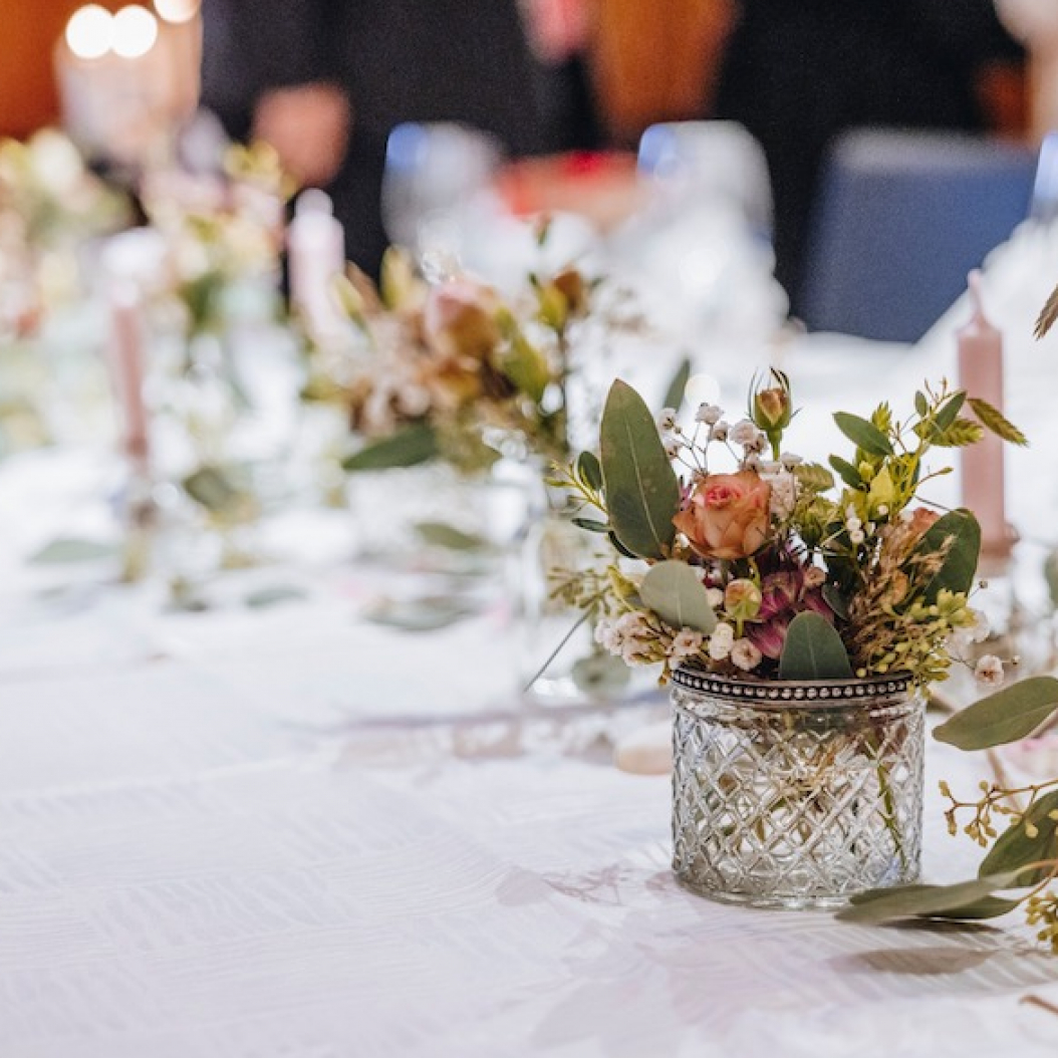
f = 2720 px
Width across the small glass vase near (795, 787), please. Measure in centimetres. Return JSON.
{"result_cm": 7.8}

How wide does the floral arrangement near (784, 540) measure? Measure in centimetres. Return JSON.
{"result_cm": 12.3}

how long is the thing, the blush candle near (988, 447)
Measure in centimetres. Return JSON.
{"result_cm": 11.1}

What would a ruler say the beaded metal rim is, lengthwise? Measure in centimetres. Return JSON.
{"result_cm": 7.3}

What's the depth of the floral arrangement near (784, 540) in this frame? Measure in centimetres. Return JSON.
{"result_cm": 85.2}

